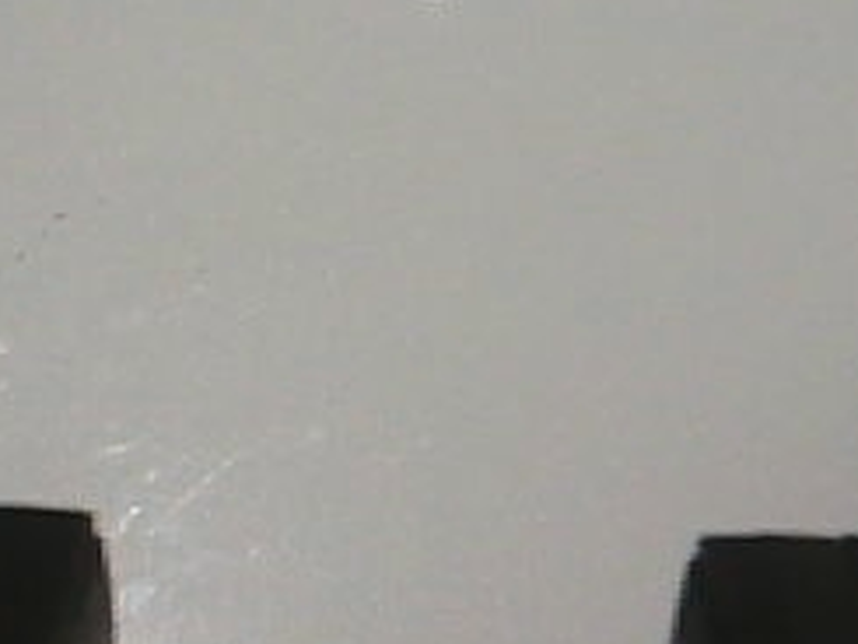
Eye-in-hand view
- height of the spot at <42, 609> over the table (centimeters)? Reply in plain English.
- It's 23.0cm up.
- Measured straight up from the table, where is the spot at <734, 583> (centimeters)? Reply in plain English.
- It's 23.1cm up.
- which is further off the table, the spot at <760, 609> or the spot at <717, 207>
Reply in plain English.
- It's the spot at <760, 609>.
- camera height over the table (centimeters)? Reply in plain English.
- It's 31.9cm up.
